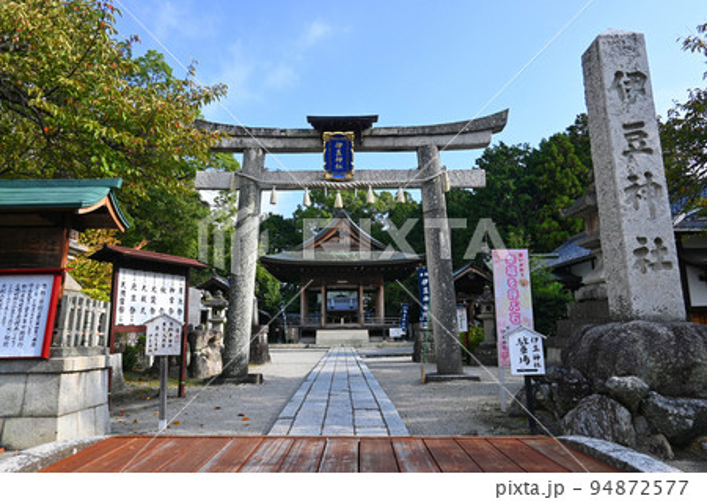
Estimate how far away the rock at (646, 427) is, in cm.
390.2
